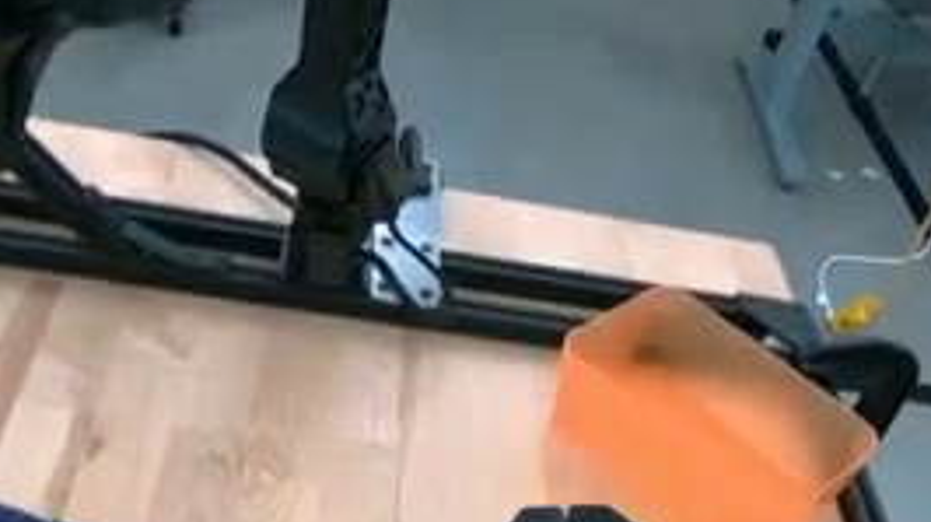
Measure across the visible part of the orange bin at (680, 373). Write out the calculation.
Physical size ≈ 18.5 cm
Edge pixels: (567, 340), (812, 514)
Apparent size = √((812 − 567)² + (514 − 340)²) = 301 px
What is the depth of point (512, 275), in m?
0.842
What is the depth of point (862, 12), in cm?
345.3
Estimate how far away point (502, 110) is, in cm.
279.0
